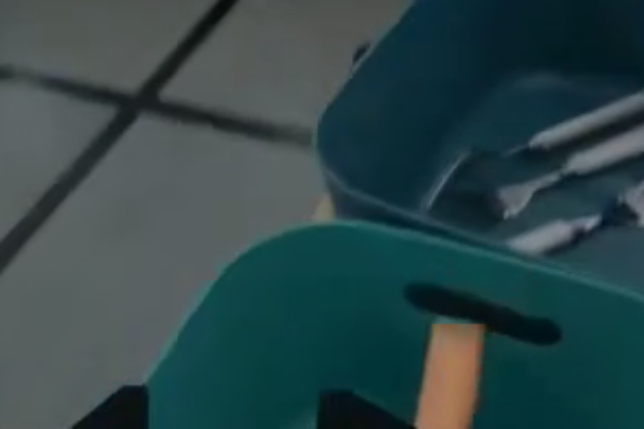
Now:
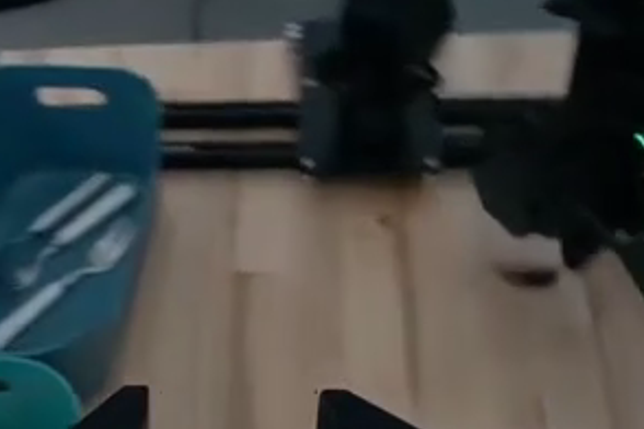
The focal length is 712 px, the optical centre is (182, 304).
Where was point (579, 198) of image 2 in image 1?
out of view
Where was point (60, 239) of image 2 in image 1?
[574, 165]
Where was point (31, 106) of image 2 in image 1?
out of view
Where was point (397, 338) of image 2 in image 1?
out of view
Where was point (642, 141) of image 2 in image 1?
out of view
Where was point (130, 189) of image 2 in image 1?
out of view
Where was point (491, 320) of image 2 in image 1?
out of view
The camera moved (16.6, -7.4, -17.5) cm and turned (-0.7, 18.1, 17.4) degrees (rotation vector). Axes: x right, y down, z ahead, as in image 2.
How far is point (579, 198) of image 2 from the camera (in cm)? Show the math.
In image 1: out of view, so can't triangulate
Estimated depth ≈ 45.5 cm
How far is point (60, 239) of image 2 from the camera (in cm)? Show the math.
In image 1: (574, 165)
Lens distortion: small
With the camera's turn undone = (574, 165) rotated by (0.7, -18.1, -17.4) degrees = (268, 102)
Shift in x = 268 - 60 = 208 px
Pixels from centre = 268 - 182 = 86 px
Depth = (focal length · move right - pixels from centre · move ahead) / shift = (712 · 16.6 - 86 · (-17.5)) / 208 = (11819.2 - (-1505)) / 208 = 13324.2 / 208 = 64.1 cm
